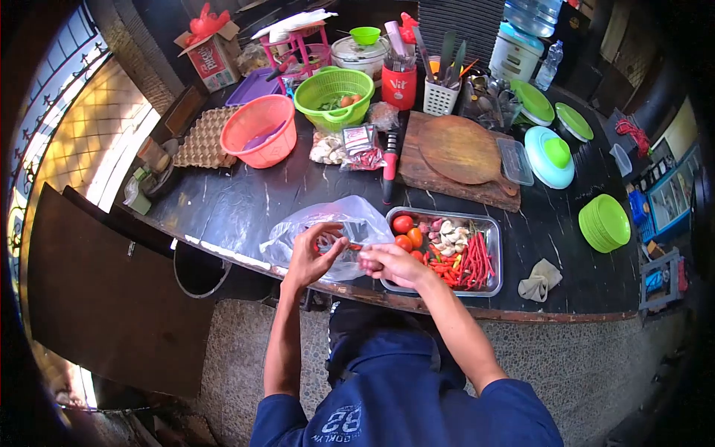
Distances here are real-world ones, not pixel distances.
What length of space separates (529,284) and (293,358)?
59.1 centimetres

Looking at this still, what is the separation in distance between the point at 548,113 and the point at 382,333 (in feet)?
3.263

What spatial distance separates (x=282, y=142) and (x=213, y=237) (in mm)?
367

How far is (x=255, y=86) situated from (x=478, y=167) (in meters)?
1.081

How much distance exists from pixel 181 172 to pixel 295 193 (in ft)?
1.948

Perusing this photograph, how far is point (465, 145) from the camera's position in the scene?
23.52 inches

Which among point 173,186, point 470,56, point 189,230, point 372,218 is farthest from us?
point 173,186

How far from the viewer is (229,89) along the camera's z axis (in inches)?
41.02

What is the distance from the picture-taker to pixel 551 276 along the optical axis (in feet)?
1.518

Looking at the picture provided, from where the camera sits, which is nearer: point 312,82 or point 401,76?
point 401,76

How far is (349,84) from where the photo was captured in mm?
720

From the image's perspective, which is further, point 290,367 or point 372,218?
point 372,218

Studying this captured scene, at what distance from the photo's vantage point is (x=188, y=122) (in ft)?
2.965

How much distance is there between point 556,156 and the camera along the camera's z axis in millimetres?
509

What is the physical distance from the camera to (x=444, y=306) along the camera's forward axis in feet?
1.295

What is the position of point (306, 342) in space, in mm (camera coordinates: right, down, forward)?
(-324, 734, 1230)

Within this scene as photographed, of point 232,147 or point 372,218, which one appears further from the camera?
point 232,147

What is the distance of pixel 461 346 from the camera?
1.189ft

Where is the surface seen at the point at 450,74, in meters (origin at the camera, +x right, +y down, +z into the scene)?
(0.270, -0.441, 0.537)

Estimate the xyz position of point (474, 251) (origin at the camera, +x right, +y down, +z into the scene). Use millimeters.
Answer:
(284, 72, 512)

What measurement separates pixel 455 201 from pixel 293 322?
500 millimetres

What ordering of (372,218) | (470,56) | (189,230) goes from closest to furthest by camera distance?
(372,218)
(470,56)
(189,230)

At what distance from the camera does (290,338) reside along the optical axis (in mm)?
377
